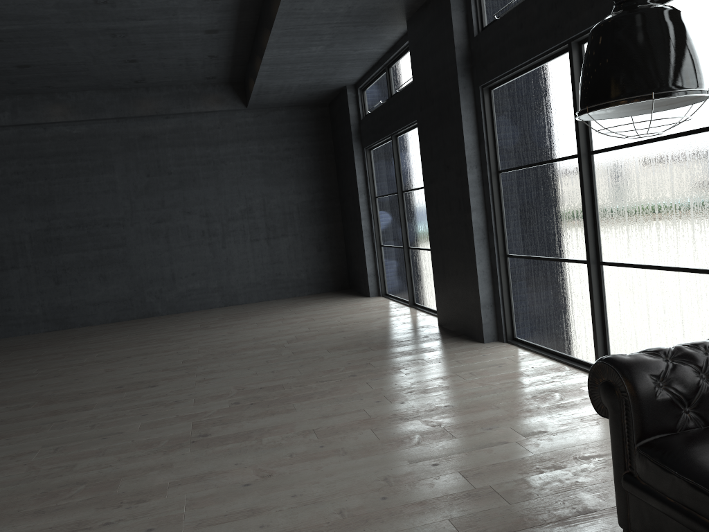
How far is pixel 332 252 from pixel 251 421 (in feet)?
26.1

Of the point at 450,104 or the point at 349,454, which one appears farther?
the point at 450,104

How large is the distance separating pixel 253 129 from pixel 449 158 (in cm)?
630

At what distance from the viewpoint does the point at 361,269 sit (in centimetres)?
1154

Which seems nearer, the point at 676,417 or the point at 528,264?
the point at 676,417

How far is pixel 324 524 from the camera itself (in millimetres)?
3062

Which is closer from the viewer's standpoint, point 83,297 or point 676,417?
point 676,417

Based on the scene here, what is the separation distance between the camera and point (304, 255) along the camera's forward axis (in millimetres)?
12513

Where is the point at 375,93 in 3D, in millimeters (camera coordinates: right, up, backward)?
(351, 2753, -10191)

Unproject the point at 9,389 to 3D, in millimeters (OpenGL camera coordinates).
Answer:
(-3905, -1468, -6946)

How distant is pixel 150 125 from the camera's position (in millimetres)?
11718

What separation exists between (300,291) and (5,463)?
8.20 meters

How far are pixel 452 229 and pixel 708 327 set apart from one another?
3417 millimetres

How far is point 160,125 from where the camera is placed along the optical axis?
1176 cm

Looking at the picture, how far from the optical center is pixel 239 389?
582 cm

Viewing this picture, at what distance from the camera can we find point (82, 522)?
3.39 metres

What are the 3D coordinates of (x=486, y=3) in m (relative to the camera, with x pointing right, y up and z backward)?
(1.32, 2.56, -6.14)

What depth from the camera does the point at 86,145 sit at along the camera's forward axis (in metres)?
11.5

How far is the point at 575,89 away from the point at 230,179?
8.43 meters

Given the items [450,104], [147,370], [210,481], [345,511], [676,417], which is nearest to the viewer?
[676,417]

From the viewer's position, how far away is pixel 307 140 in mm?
12428

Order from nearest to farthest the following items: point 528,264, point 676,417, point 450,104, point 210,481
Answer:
point 676,417 → point 210,481 → point 528,264 → point 450,104

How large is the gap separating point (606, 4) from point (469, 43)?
223 centimetres
